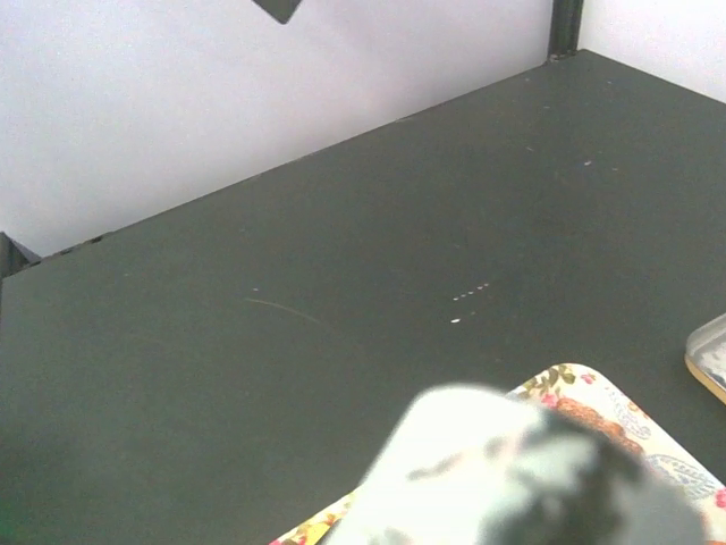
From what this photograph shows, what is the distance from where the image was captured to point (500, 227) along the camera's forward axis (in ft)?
1.335

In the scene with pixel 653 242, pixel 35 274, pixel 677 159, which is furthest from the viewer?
pixel 35 274

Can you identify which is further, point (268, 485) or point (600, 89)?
point (600, 89)

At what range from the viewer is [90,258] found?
46.9 cm

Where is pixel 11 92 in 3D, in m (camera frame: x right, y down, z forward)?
(-0.309, -0.159, 0.455)

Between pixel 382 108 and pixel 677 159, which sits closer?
pixel 677 159

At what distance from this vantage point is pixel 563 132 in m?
0.493

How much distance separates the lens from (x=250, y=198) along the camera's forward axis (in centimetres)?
50.0

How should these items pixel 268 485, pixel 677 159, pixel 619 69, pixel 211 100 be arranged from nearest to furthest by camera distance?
pixel 268 485 → pixel 677 159 → pixel 211 100 → pixel 619 69

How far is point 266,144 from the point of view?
574 mm

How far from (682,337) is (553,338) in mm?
82

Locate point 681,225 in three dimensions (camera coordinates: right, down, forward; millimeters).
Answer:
(255, -38, 373)

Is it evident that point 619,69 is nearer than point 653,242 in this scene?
No

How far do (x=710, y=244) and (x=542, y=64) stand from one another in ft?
1.398

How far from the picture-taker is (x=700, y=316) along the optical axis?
312 millimetres

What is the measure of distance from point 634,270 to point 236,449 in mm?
302

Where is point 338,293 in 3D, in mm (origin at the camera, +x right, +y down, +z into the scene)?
(-18, 16, 384)

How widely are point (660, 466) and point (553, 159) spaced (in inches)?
11.99

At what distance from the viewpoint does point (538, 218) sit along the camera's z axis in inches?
16.01

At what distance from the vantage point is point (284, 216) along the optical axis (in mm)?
467

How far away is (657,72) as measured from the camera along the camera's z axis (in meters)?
0.571

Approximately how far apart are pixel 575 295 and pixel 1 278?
1.648ft

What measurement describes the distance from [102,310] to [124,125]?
7.85 inches
